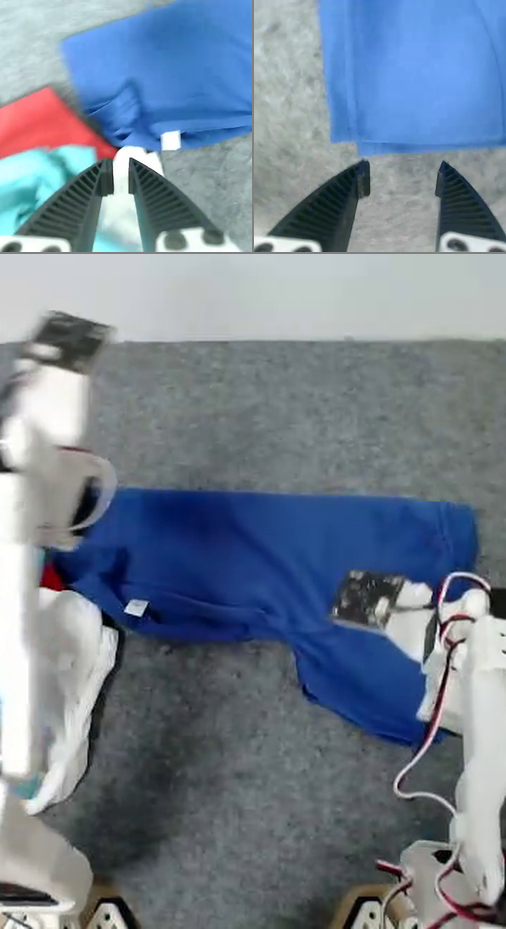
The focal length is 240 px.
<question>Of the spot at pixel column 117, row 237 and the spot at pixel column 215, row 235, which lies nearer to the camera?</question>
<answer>the spot at pixel column 215, row 235</answer>
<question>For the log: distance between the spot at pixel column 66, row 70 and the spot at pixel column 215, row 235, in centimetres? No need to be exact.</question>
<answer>22 cm</answer>
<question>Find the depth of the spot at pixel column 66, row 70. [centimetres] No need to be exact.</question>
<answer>25 cm</answer>
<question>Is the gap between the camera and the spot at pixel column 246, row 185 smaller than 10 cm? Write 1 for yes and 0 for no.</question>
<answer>0</answer>
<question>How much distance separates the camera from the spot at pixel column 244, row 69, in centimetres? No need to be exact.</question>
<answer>23 cm</answer>
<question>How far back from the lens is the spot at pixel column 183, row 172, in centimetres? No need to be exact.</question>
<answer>25 cm</answer>
